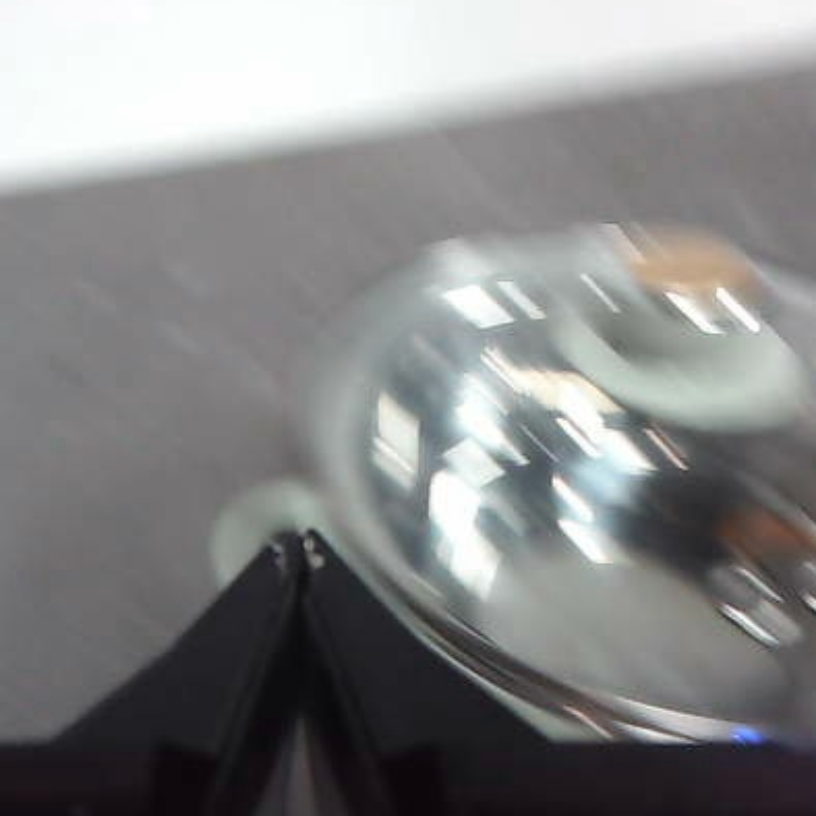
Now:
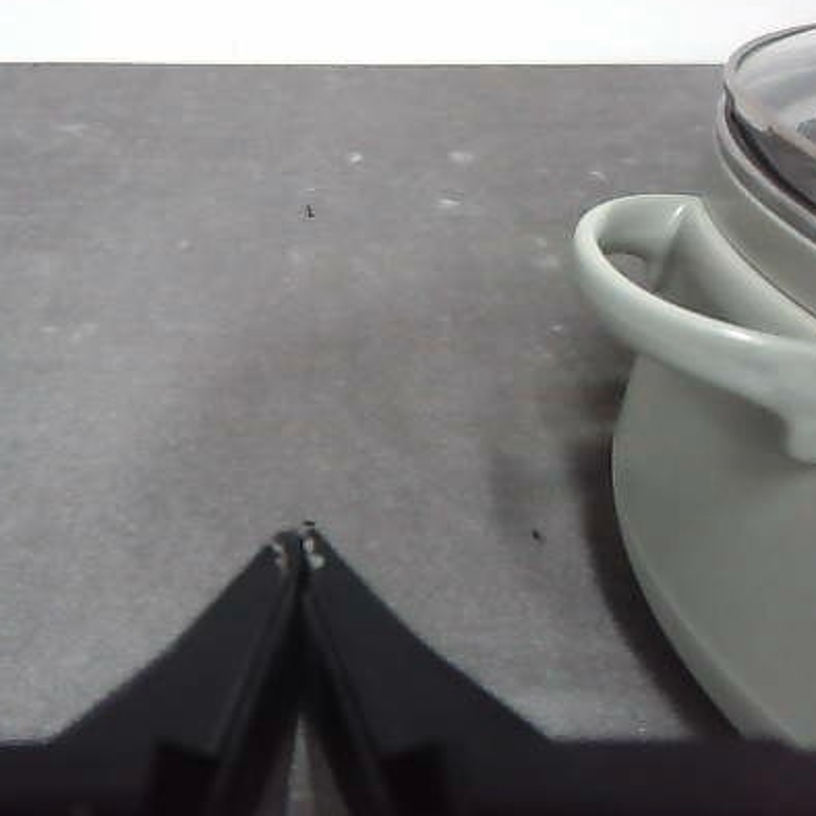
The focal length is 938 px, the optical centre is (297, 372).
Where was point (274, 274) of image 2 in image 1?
[38, 448]
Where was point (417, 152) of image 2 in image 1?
[149, 276]
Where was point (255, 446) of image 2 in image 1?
[42, 639]
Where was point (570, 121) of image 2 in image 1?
[277, 215]
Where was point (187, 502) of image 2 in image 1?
out of view
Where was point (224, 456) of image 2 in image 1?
[17, 656]
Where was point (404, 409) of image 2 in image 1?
[158, 571]
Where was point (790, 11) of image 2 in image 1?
[448, 69]
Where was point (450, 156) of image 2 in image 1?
[178, 276]
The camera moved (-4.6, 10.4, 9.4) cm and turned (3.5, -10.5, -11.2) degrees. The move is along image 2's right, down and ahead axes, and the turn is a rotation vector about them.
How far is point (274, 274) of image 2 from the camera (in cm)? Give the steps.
In image 1: (38, 448)
Lens distortion: small
Corrected for the turn = (38, 448) rotated by (-3.5, 10.5, 11.2) degrees = (199, 468)
Disparity in y = 468 - 274 = 194 px
Pixels from centre = 468 - 372 = 96 px
Depth = (focal length * move down - pixels from centre * move ahead) / disparity = (938 * 10.4 - 96 * 9.4) / 194 = (9755.2 - 902.4) / 194 = 8852.8 / 194 = 45.6 cm
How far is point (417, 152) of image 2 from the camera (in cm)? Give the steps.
In image 1: (149, 276)
Lens distortion: small
Corrected for the turn = (149, 276) rotated by (-3.5, 10.5, 11.2) degrees = (337, 324)
Disparity in y = 324 - 152 = 172 px
Pixels from centre = 324 - 372 = -48 px
Depth = (focal length * move down - pixels from centre * move ahead) / disparity = (938 * 10.4 - (-48) * 9.4) / 172 = (9755.2 - (-451.2)) / 172 = 10206.4 / 172 = 59.3 cm
